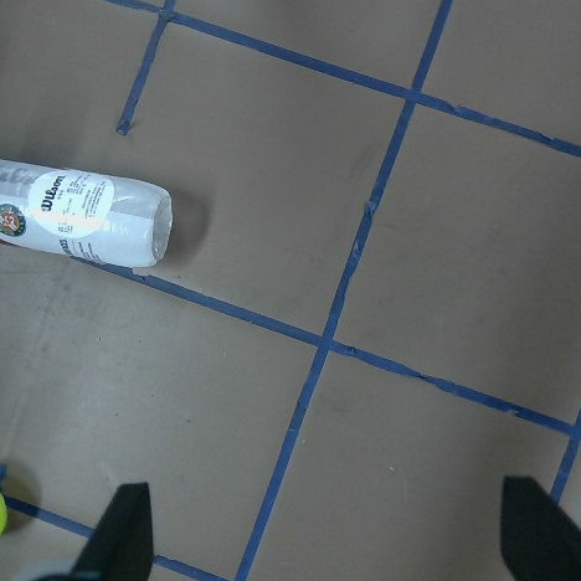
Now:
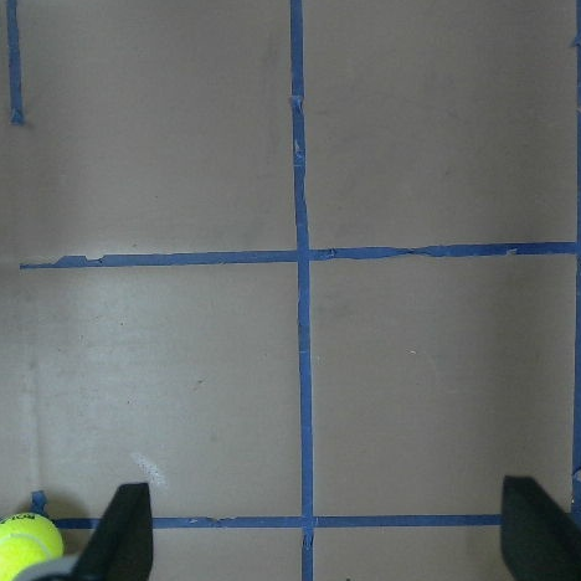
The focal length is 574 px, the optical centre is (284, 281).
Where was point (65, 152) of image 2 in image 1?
[151, 172]
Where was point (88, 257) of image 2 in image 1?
[134, 271]
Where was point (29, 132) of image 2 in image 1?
[128, 143]
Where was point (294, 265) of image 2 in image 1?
[314, 349]
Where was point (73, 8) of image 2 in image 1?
[209, 54]
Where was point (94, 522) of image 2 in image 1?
[43, 512]
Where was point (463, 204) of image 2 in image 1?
[484, 353]
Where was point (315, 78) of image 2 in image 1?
[394, 194]
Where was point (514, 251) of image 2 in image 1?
[515, 412]
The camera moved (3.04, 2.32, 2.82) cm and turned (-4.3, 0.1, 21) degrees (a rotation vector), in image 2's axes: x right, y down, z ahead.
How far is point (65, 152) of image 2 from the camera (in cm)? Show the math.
Same point in image 1: (151, 172)
Lens distortion: small
Corrected for the turn = (151, 172) rotated by (4.3, -0.1, -21) degrees = (110, 184)
Parallax in x = 110 − 65 = 45 px
Pixels from centre = 110 − 284 = -174 px
Depth = (focal length × move right − pixels from centre × move ahead) / parallax = (574 × 3.04 − (-174) × 2.82) / 45 = (1744.96 − (-490.68)) / 45 = 2235.64 / 45 = 49.7 cm
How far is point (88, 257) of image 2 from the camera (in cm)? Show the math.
Same point in image 1: (134, 271)
Lens distortion: small
Corrected for the turn = (134, 271) rotated by (4.3, -0.1, -21) degrees = (131, 284)
Parallax in x = 131 − 88 = 43 px
Pixels from centre = 131 − 284 = -153 px
Depth = (focal length × move right − pixels from centre × move ahead) / parallax = (574 × 3.04 − (-153) × 2.82) / 43 = (1744.96 − (-431.46)) / 43 = 2176.42 / 43 = 50.6 cm
